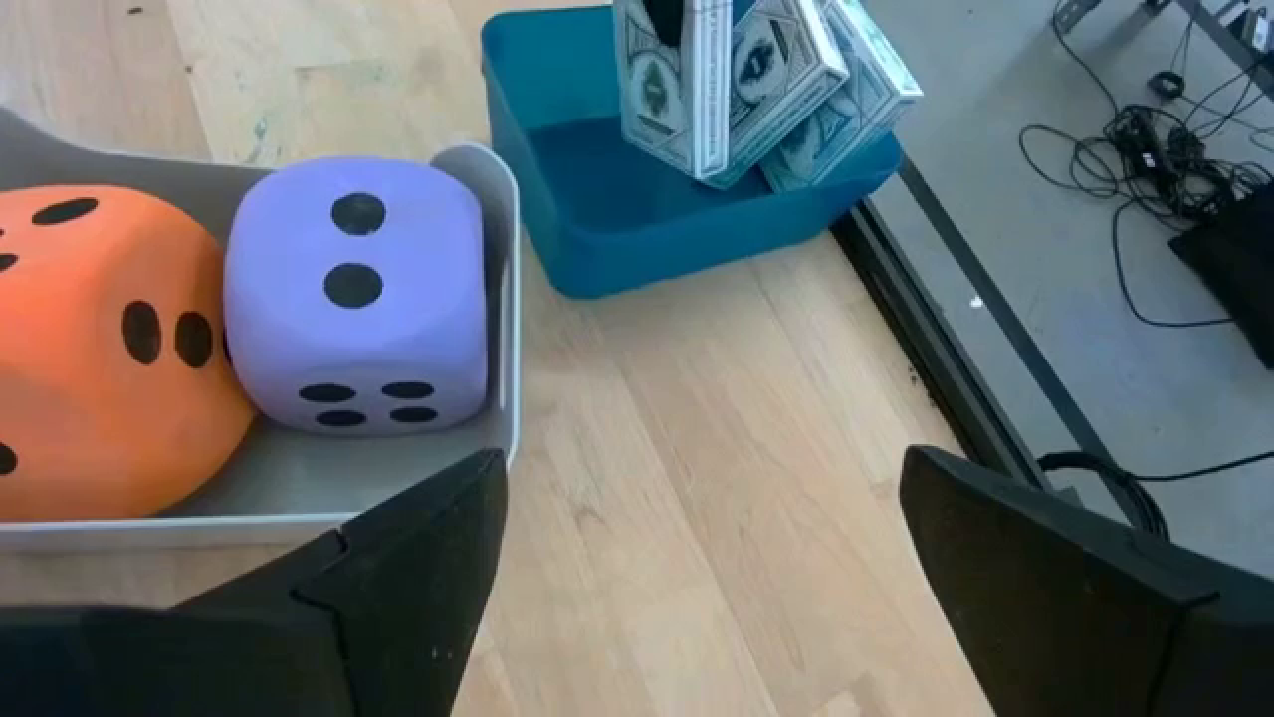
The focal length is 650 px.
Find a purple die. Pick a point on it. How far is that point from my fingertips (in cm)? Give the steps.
Where the fingertips would meet: at (703, 473), depth ≈ 10.9 cm
Purple die: at (359, 299), depth ≈ 20.1 cm
Forward = object depth - fingertip depth = 20.1 - 10.9 = 9.2 cm
Right of the fingertips ≈ -9.8 cm
Down from the fingertips ≈ -3.8 cm
Straight-line distance = √(forward² + right² + down²) = √(9.2² + (-9.8)² + (-3.8)²) = 14.0 cm
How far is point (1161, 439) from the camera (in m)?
1.551
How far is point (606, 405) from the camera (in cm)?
29.8
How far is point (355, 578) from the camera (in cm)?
6.3
